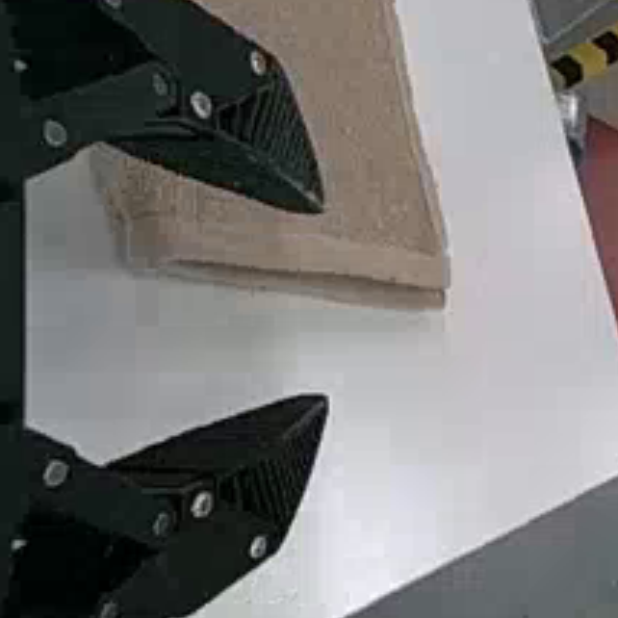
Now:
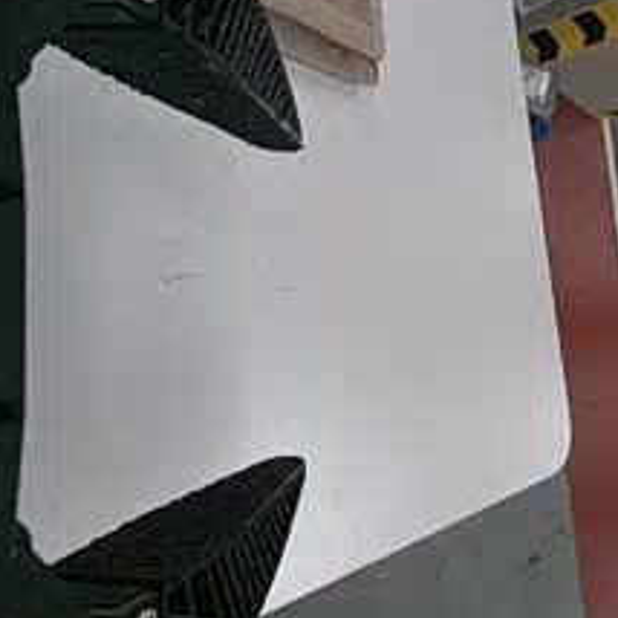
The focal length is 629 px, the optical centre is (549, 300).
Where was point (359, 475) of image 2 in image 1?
[443, 467]
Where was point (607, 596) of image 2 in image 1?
out of view
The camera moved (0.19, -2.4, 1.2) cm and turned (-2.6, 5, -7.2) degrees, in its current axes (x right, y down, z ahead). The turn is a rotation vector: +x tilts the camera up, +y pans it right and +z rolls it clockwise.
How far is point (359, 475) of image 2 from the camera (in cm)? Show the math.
Match in image 1: (443, 467)
Lens distortion: small
Without the rotation = (443, 467) rotated by (2.6, -5, 7.2) degrees = (368, 422)
Shift in y = 422 − 475 = -53 px
Pixels from centre = 422 − 300 = 122 px
Depth = (focal length × move down − pixels from centre × move ahead) / shift = (629 × (-2.4) − 122 × 1.2) / (-53) = (-1509.6 − 146.4) / (-53) = -1656 / (-53) = 31.2 cm
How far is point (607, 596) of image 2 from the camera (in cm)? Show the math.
Match in image 1: out of view, so can't triangulate
Depth ≈ 238.5 cm
